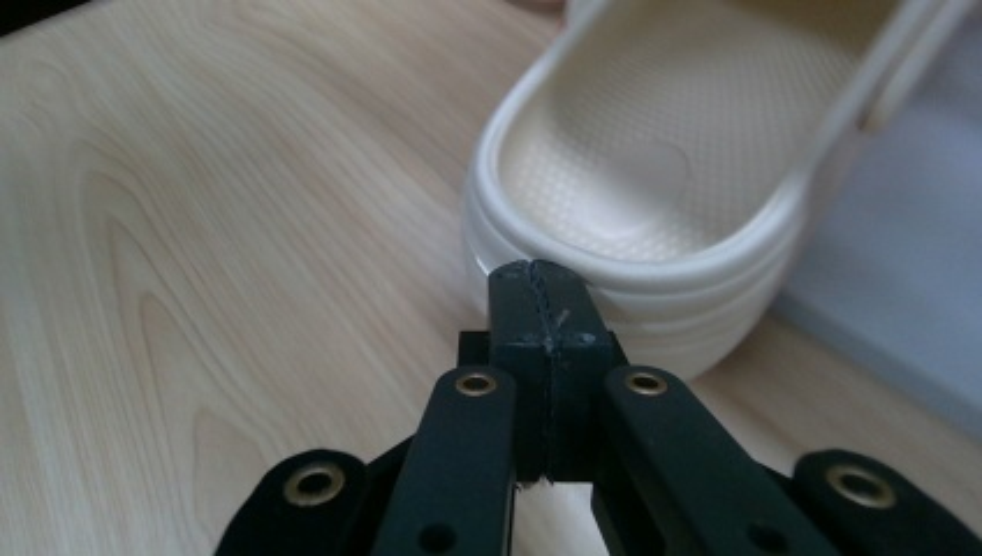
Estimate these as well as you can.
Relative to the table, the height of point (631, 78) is 4 cm.
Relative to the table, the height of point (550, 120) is 3 cm.
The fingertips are 5 cm off the table.
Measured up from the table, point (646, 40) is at 4 cm.
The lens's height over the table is 15 cm.
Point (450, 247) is 0 cm above the table.
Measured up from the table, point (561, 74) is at 4 cm.
